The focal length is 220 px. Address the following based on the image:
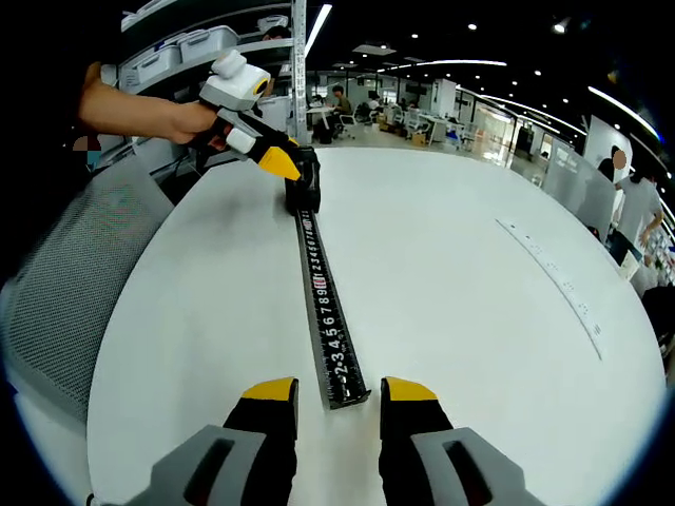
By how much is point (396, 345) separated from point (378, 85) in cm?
632.2

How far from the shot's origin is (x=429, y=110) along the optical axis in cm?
431.1

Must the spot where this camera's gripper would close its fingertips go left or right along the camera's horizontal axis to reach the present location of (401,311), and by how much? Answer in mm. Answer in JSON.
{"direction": "right", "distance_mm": 47}

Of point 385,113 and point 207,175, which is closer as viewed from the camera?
point 207,175

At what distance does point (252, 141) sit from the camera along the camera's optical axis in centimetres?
19.9

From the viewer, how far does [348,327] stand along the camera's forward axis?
6.71 inches

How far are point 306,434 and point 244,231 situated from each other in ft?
0.795

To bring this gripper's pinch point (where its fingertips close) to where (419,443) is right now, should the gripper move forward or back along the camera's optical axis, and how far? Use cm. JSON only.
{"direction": "back", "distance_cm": 7.7}

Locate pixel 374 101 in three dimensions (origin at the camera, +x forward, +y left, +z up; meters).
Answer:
(4.386, -0.860, 4.177)

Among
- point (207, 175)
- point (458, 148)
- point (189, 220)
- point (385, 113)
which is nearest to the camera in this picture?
point (189, 220)

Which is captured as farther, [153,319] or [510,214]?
[510,214]

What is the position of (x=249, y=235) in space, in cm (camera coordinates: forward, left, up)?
(26.1, 11.4, 4.1)

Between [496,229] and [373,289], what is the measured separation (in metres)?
0.247

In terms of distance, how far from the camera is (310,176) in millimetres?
267

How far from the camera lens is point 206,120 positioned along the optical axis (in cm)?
18.1

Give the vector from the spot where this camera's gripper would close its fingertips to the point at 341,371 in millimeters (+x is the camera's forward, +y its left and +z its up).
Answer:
(3, 4, -2)

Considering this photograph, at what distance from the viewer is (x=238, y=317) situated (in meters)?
0.173

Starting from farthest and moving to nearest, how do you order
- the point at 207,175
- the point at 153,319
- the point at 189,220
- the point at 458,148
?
1. the point at 458,148
2. the point at 207,175
3. the point at 189,220
4. the point at 153,319

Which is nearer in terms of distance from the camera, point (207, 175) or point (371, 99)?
point (207, 175)

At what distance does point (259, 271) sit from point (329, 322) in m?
0.098

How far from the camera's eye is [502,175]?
54.7 cm

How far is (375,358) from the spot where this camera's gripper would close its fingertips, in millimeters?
34

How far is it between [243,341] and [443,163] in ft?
2.057

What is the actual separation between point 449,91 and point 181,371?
6.455m

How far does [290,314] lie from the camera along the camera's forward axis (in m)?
0.178

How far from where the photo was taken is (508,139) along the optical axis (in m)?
3.403

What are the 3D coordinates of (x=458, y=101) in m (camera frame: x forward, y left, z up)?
(3.852, -2.968, 4.216)
